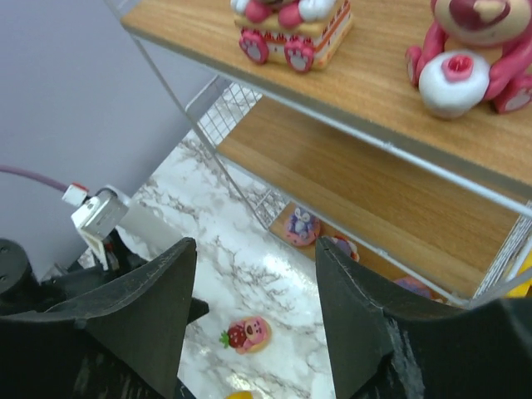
Roughly how far is the strawberry at pixel x=233, y=338 from the glossy pink plastic bear toy at pixel x=480, y=24 in the actual scene? Report lengths in millimetres.
467 mm
For a 62 mm opening, is the strawberry at pixel x=233, y=338 narrow enough? Write 1 for yes and 0 for no.
1
Tell me which of the glossy pink plastic bear toy at pixel x=480, y=24 and the strawberry at pixel x=233, y=338 sits nearer to the lens.
The glossy pink plastic bear toy
